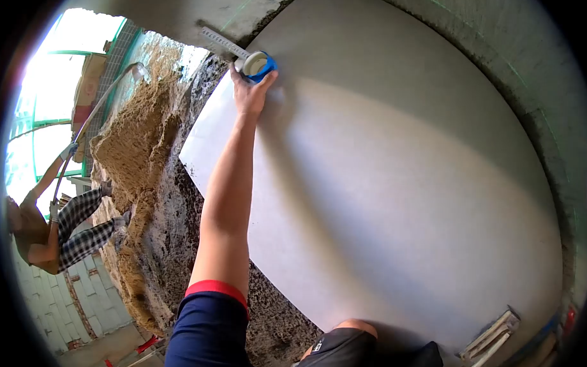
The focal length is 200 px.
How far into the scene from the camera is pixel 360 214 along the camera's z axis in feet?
1.181

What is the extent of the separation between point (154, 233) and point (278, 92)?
1.095 m

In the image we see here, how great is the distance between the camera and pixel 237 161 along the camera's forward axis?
1.114ft

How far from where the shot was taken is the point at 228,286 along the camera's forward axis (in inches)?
8.42

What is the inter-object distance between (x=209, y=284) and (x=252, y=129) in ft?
0.997

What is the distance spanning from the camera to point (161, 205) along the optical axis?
0.872 metres

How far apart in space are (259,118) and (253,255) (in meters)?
0.353

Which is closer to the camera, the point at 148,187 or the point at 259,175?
the point at 259,175

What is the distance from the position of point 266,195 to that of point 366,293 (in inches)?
12.85

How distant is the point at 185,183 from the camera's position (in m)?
0.579

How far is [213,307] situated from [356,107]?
392mm

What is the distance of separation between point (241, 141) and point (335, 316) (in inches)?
18.38

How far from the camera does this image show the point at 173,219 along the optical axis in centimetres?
82.4

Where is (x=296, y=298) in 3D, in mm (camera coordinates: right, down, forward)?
(5, 301, 451)

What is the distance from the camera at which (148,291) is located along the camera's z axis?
3.896 ft

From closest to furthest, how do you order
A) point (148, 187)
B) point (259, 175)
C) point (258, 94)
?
point (258, 94) < point (259, 175) < point (148, 187)

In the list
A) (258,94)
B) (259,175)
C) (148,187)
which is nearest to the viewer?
(258,94)

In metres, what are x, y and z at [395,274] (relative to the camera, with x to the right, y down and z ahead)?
(0.211, 0.189, 0.338)

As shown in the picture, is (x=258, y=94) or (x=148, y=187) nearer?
(x=258, y=94)

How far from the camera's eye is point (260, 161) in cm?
45.6

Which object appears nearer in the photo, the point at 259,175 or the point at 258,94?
the point at 258,94

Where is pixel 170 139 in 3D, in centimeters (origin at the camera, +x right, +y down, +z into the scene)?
(-58.4, -21.3, 78.1)

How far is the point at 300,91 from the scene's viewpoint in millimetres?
392
